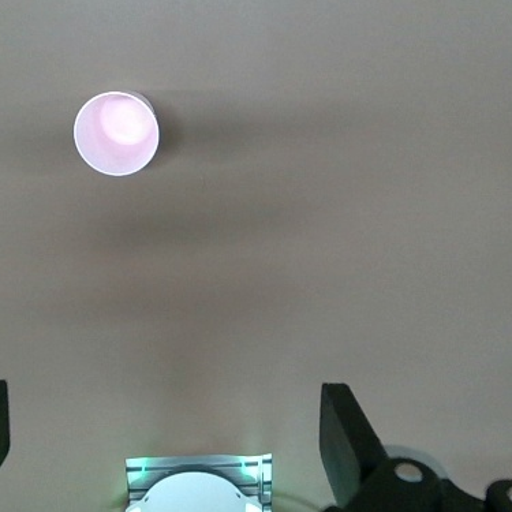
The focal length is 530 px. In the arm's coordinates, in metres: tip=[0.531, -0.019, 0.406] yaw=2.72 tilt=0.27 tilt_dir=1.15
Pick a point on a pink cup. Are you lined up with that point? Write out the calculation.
Pink cup: pixel (116, 130)
Where the gripper would land: (190, 114)
Gap right in the image ≈ -0.076 m
Gap up in the image ≈ -0.012 m
Image right, in the arm's axes = (cos(yaw), sin(yaw)) = (cos(2.72), sin(2.72)) = (-0.912, 0.409)
Image up, in the arm's axes = (-sin(yaw), cos(yaw)) = (-0.409, -0.912)
Move = gap right * image right + gap up * image up = -0.076 * (-0.912, 0.409) + (-0.012) * (-0.409, -0.912) = (0.074, -0.020) m
Goal = tip + move = (0.531, -0.019) + (0.074, -0.020) = (0.605, -0.039) m
Length of the move = sqrt(0.074^2 + (-0.020)^2) = 0.077 m
Lined up (within 0.02 m)? 0.077 >= 0.02, so no
